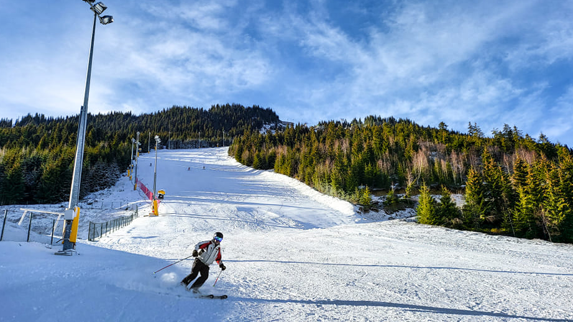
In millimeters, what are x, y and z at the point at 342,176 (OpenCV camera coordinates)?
(10137, 2904, 48194)

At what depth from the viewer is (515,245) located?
1798cm

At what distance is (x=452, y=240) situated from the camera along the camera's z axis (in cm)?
1891

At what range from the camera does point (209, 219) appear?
940 inches

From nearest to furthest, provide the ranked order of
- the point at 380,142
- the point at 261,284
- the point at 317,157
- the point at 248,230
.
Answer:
the point at 261,284 → the point at 248,230 → the point at 317,157 → the point at 380,142

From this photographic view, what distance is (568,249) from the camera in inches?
704

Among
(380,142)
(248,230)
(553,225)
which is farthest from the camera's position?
(380,142)

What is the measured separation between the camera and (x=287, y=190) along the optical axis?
47.2 m

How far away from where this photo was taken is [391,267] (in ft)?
32.7

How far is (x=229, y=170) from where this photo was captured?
2834 inches

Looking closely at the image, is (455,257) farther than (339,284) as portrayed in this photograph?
Yes

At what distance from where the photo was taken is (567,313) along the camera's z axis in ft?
19.4

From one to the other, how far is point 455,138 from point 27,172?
334ft

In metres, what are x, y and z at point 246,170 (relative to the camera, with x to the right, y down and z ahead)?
(-11.19, 2.74, 73.95)

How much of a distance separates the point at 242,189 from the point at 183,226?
2546 cm

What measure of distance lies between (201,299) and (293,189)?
4342 cm

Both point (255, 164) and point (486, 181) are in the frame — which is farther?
point (255, 164)

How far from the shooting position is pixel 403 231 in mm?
22719

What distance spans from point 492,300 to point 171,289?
302 inches

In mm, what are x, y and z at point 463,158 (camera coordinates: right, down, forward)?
(46375, -673, 70087)

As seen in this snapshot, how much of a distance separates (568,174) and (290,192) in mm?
34849

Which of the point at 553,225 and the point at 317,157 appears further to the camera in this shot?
the point at 317,157

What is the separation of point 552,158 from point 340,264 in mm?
91654
